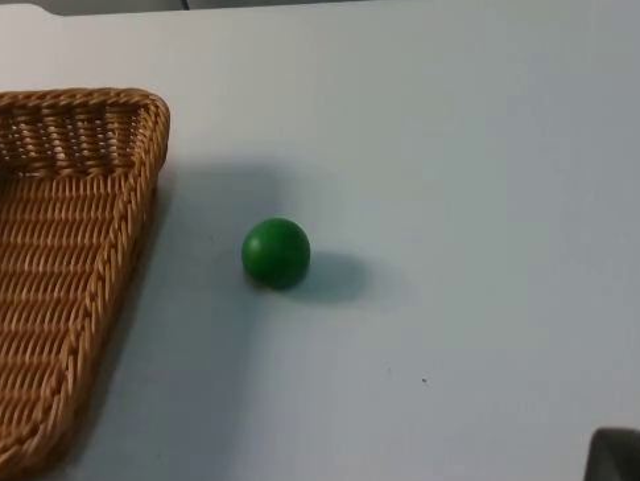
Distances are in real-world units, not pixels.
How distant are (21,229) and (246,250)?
0.610ft

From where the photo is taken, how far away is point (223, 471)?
44.3cm

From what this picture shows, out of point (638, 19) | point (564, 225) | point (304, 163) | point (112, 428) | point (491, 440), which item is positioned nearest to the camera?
point (491, 440)

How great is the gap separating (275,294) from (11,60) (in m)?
0.400

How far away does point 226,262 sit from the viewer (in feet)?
1.801

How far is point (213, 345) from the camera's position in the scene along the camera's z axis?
0.502 meters

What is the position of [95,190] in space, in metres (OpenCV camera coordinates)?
(-0.167, -0.037, 0.607)

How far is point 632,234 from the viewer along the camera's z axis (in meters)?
0.517

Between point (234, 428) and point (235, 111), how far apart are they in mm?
294

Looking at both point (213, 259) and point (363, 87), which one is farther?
point (363, 87)

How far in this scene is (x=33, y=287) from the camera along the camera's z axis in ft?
1.797

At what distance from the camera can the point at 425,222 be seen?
1.801 feet

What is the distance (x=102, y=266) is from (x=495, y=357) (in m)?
0.244

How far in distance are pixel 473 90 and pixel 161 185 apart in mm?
254

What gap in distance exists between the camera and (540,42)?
66.7 cm

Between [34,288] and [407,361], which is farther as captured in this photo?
[34,288]

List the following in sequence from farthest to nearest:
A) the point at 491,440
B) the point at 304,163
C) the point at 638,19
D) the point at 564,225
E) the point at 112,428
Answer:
1. the point at 638,19
2. the point at 304,163
3. the point at 564,225
4. the point at 112,428
5. the point at 491,440

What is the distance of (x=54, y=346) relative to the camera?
51.0 cm

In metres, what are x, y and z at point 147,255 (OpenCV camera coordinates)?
(-0.120, 0.011, 0.564)

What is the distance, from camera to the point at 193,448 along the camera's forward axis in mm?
455

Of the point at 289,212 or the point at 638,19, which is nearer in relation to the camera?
the point at 289,212

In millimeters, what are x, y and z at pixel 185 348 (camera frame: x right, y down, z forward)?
(-84, 68, 505)

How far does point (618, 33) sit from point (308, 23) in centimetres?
26.5
